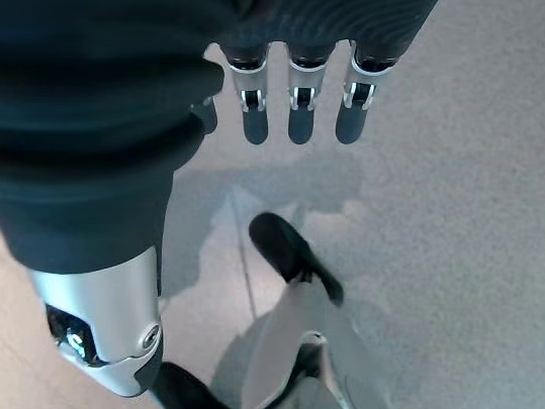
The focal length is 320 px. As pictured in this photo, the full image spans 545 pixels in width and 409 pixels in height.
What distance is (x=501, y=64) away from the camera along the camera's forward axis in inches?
18.51

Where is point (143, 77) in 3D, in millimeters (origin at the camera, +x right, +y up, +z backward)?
(-24, 23, -58)

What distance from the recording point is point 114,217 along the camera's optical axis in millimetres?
76

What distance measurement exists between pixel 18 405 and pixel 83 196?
0.84m

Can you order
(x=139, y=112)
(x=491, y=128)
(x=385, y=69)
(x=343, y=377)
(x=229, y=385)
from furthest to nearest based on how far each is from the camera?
(x=229, y=385)
(x=491, y=128)
(x=343, y=377)
(x=385, y=69)
(x=139, y=112)

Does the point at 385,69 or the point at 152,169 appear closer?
the point at 152,169

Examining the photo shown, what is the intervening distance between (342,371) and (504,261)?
0.42 m

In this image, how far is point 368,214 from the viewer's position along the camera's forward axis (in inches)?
19.84

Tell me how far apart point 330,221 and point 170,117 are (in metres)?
0.46

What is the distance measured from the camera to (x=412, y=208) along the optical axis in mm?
492

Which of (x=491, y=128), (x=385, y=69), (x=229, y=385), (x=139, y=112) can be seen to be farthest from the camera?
(x=229, y=385)

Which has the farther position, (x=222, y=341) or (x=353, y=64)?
(x=222, y=341)

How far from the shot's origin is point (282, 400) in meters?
0.16

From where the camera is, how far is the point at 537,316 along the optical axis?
1.533ft

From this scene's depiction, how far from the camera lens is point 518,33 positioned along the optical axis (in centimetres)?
46.5

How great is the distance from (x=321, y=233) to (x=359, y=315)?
0.14m

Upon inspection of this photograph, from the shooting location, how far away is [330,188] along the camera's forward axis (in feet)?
1.69

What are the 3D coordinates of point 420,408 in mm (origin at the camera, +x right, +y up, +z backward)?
(228, -316, -497)

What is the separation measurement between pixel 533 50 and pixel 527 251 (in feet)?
0.94

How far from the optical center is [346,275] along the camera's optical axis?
1.680 feet

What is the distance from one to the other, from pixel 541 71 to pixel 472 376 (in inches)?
17.93

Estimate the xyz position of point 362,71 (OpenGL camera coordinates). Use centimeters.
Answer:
(3.9, 5.7, -13.9)

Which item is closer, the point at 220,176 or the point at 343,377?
the point at 343,377
